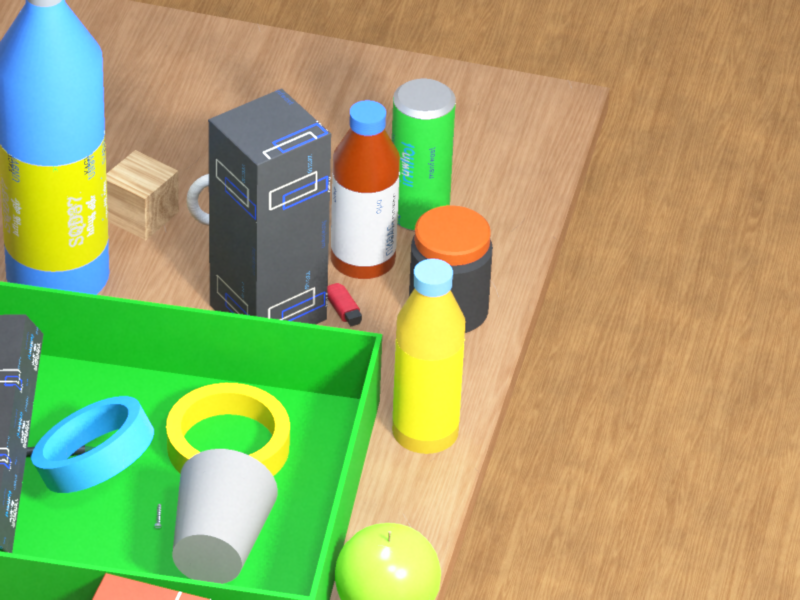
**Question:** What's the camera's distance to the jar @ column 462, row 252? A rough figure will do.
**Answer:** 2.9 m

**Question:** Identify whichever of the surface at column 696, row 307 and the surface at column 490, row 81 lies farther from the camera.
**Answer:** the surface at column 696, row 307

**Question:** Identify whichever of the surface at column 625, row 566 and the can @ column 423, row 147 lies farther from the camera.
**Answer:** the surface at column 625, row 566

**Question:** How far away does the box @ column 269, row 211 sit from the point where this was shot? A rough figure will do.
**Answer:** 2.8 m

**Question:** Checking: how far is the surface at column 213, row 231 from my camera right now? A rough figure will do.
**Answer:** 2.9 m

**Question:** What distance separates the surface at column 78, row 451 from the camera? A rough figure will do.
**Answer:** 2.8 m

**Question:** What is the depth value of the surface at column 361, row 555? A rough figure will do.
**Answer:** 2.6 m

